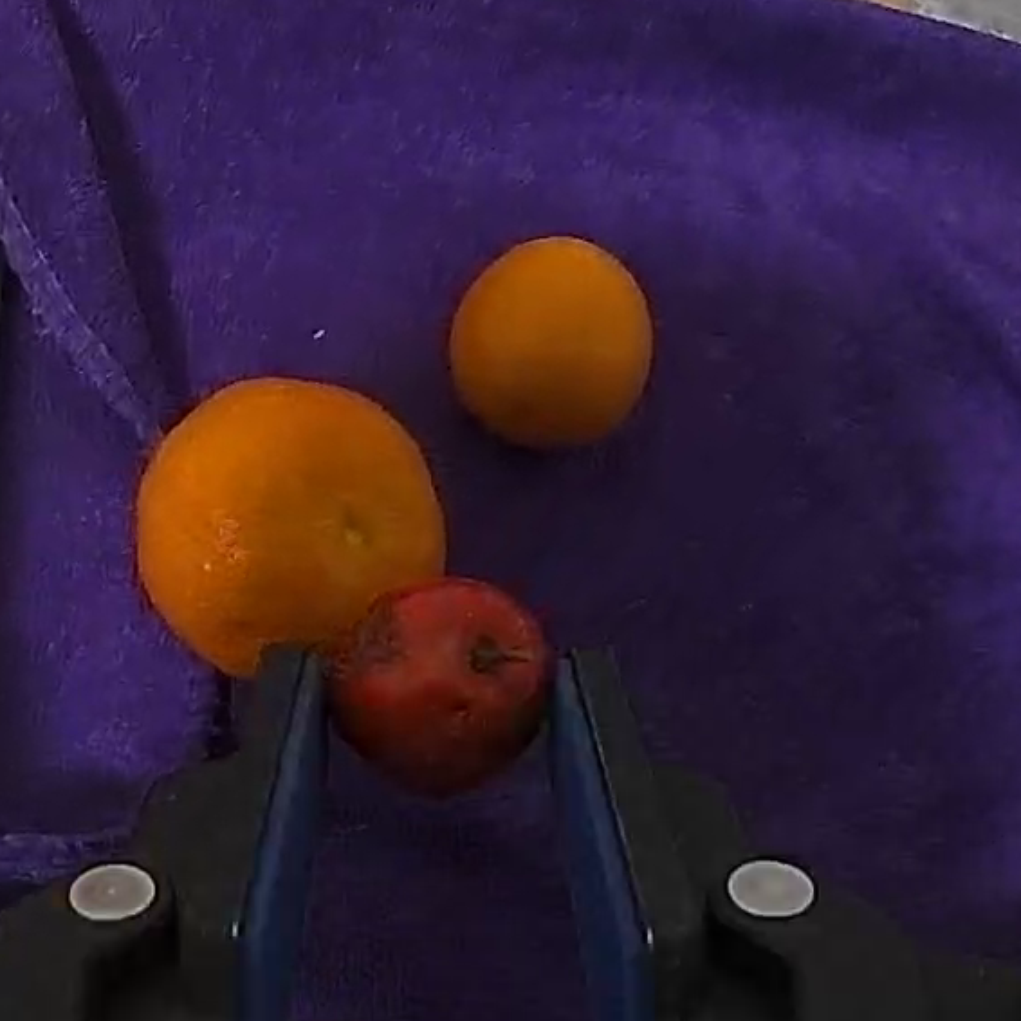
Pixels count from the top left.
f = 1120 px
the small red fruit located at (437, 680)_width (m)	0.022
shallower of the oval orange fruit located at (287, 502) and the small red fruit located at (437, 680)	small red fruit
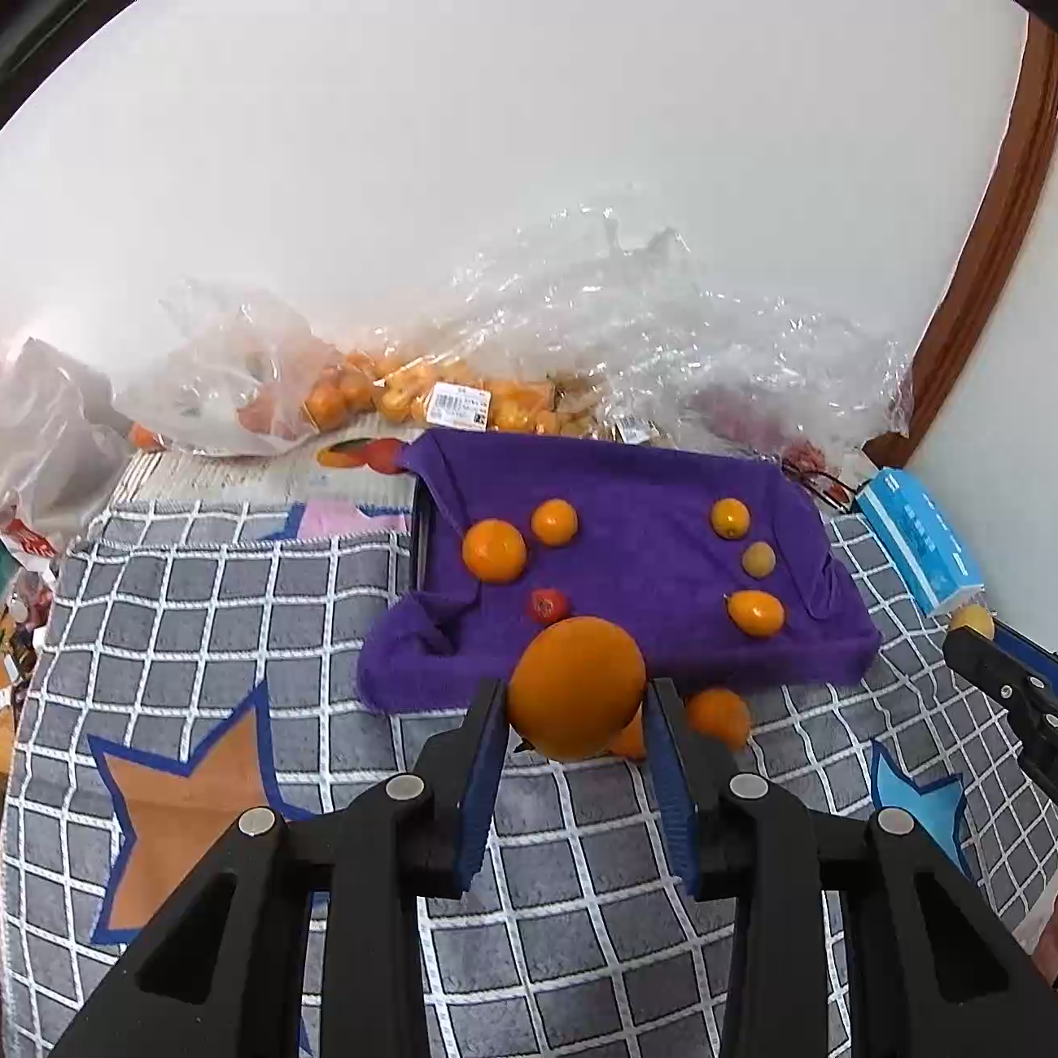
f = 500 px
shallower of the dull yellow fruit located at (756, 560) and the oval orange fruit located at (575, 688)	oval orange fruit
